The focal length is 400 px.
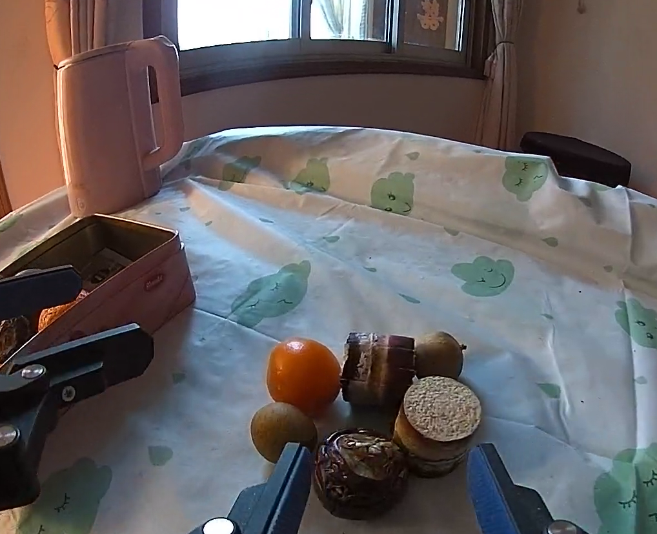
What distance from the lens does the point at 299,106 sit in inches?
56.41

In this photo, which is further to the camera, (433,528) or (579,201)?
(579,201)

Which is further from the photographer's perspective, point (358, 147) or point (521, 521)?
point (358, 147)

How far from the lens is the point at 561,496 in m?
0.119

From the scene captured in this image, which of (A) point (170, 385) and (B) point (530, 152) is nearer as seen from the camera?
(A) point (170, 385)

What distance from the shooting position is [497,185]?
1.094ft

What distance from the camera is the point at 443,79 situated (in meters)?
1.839

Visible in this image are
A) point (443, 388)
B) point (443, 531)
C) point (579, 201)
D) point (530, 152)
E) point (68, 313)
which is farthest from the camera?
point (530, 152)

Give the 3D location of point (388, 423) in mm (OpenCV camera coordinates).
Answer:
(26, 70, 165)

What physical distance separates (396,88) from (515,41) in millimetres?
943

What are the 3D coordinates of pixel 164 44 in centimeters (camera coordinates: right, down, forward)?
(-19.5, -26.5, 38.0)

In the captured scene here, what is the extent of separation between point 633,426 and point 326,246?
0.805ft

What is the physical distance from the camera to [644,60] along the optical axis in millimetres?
1467

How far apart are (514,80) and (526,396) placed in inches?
92.01

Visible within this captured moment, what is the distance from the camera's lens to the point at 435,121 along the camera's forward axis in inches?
75.77

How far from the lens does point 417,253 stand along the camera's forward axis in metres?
0.303

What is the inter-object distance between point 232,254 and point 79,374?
21.7cm

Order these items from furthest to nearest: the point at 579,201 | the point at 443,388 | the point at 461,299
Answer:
the point at 579,201 → the point at 461,299 → the point at 443,388

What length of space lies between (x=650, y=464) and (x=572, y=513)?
5.4 cm

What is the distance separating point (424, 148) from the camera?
38.1 cm

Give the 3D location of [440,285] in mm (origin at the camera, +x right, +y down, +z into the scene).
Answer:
(75, 12, 261)

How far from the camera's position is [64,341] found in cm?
17.9

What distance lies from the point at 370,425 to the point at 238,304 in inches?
4.94
